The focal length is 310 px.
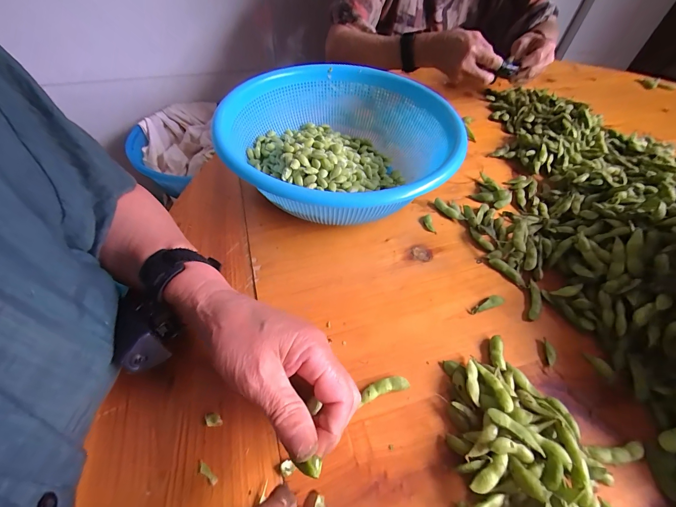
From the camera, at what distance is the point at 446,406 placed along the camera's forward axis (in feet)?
0.844

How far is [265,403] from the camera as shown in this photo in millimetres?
185

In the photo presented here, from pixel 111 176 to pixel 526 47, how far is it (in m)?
0.707

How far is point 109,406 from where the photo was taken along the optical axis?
250 mm

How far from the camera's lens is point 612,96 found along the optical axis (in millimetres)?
688

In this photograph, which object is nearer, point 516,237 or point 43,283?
point 43,283

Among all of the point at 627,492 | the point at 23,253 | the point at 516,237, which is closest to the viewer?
the point at 23,253

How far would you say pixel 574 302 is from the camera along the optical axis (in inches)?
12.54

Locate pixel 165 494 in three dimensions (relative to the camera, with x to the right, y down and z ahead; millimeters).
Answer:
(-121, 169, 216)

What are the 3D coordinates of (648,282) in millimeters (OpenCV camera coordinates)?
(301, 28, 298)

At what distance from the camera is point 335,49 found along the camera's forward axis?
0.777 meters

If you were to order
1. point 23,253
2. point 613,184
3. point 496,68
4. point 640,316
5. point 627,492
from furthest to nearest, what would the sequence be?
point 496,68 → point 613,184 → point 640,316 → point 627,492 → point 23,253

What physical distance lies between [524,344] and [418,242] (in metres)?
0.151

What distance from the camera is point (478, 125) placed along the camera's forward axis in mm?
552

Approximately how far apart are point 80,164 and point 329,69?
0.336 m

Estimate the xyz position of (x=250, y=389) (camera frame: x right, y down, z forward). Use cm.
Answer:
(-5.2, 8.2, 18.5)

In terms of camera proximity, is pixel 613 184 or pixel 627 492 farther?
pixel 613 184

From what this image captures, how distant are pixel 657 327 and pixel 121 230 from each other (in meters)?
0.482

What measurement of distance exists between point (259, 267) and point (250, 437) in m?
0.161

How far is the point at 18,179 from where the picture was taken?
182 millimetres

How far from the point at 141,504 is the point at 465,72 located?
69.7 centimetres

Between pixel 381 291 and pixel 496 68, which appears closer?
pixel 381 291

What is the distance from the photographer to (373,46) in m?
0.627
